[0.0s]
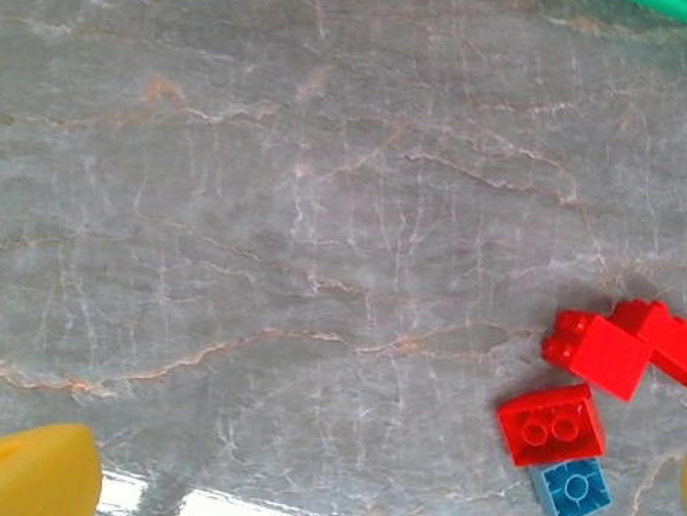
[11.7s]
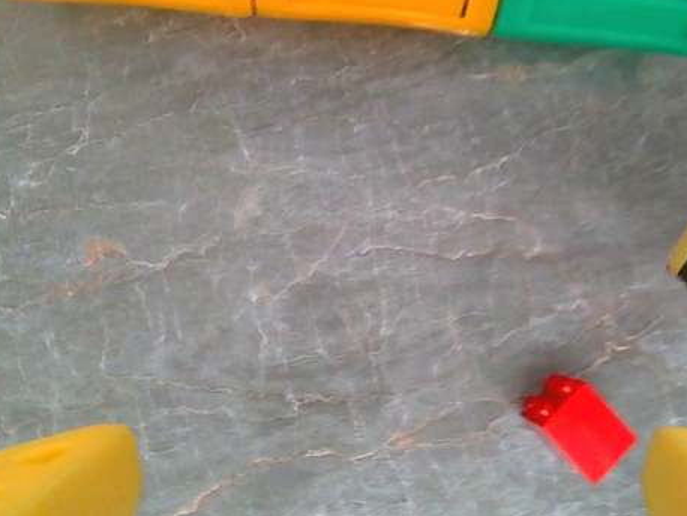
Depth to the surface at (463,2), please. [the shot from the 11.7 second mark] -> About 0.28 metres from the camera.
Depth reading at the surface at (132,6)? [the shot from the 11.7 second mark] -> Roughly 0.32 metres from the viewpoint.
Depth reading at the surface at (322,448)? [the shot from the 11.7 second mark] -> It's about 0.30 metres away.
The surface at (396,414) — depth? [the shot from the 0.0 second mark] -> It's roughly 0.31 metres from the lens.
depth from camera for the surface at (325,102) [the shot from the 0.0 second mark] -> The depth is 0.31 metres.
